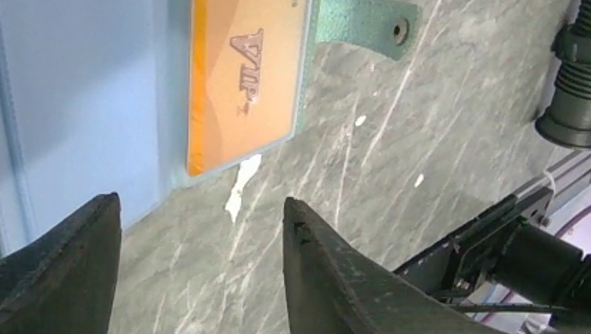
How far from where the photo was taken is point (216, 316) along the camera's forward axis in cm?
29.6

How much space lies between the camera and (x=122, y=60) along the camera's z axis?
17.4 centimetres

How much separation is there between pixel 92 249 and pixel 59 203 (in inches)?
2.69

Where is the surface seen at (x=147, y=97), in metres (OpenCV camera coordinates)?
(-0.046, -0.022, 0.189)

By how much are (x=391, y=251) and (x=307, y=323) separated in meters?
0.329

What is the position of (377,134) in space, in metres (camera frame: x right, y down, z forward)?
(0.043, -0.018, 0.342)

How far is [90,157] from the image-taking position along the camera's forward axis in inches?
7.03

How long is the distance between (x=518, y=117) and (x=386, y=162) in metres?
0.196

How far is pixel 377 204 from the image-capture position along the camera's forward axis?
380 mm

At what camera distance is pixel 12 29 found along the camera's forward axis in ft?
0.466

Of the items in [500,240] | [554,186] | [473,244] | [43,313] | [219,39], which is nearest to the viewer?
[43,313]

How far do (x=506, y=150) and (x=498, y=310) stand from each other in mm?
133

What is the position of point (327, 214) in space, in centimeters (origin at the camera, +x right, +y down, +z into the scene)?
(1.6, 2.5, 33.7)

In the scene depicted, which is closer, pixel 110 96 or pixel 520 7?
pixel 110 96

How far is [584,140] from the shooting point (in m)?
0.517

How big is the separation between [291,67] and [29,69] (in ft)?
0.364

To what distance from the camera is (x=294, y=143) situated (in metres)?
0.284

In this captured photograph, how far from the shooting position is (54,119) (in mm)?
163

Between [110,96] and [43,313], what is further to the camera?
[110,96]

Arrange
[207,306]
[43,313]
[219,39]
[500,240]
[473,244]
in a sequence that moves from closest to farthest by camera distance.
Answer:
[43,313] → [219,39] → [207,306] → [473,244] → [500,240]

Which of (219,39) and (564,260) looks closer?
(219,39)

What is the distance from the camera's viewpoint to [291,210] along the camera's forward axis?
136 mm

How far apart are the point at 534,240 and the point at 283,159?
1.225 ft
